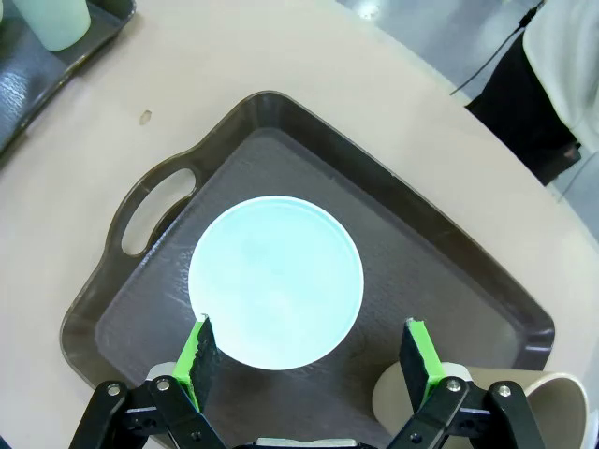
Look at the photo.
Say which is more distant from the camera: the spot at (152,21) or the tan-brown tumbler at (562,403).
The spot at (152,21).
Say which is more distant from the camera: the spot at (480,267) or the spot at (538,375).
The spot at (480,267).
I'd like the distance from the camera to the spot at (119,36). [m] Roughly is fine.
0.29 metres.
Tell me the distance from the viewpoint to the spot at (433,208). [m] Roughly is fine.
0.27 metres.
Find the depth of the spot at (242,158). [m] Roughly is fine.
0.28 metres.
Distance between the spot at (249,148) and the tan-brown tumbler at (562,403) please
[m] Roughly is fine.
0.29 metres.
